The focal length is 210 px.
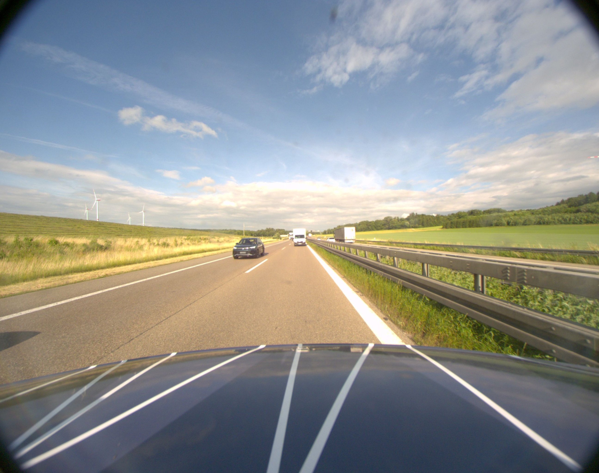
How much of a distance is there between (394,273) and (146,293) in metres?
7.62

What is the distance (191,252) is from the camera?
23.7 metres

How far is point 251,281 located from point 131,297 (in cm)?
368

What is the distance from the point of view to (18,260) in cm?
1580

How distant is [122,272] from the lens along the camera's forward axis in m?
12.2

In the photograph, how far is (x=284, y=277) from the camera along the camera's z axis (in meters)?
8.73

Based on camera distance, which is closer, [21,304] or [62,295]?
[21,304]

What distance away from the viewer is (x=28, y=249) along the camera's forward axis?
769 inches

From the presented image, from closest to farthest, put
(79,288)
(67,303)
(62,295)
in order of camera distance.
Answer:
(67,303)
(62,295)
(79,288)

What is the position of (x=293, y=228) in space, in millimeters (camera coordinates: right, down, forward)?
(-1231, -1785, 38433)

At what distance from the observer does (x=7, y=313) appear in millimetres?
5360

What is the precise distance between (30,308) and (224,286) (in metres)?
4.96

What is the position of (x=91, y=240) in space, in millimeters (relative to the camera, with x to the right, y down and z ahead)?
(-29609, 179, 29736)

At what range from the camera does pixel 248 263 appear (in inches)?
545

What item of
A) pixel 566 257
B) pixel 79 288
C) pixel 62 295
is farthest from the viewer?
pixel 566 257

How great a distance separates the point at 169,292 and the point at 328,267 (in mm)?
7339

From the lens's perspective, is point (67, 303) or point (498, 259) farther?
point (498, 259)

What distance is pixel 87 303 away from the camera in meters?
5.93

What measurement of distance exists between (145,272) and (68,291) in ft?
13.2

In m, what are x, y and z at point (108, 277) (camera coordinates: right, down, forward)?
(-9.34, 1.86, 10.20)

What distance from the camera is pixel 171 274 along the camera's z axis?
1059cm

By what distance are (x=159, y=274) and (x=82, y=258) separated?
1483 cm

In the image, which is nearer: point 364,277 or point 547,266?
point 364,277
